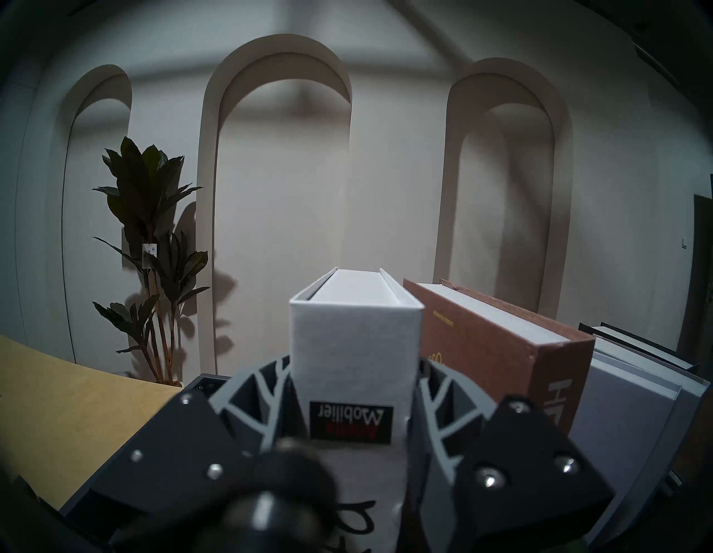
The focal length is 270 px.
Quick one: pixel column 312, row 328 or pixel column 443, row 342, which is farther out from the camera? pixel column 443, row 342
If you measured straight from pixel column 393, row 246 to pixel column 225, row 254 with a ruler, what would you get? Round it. 3 feet
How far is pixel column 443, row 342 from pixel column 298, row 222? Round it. 5 feet
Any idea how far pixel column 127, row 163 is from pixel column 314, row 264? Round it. 3 feet
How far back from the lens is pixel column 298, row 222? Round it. 5 feet
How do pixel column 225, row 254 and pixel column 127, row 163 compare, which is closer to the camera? pixel column 127, row 163
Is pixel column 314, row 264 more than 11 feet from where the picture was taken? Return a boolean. false
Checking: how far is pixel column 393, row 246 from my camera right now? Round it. 5 feet
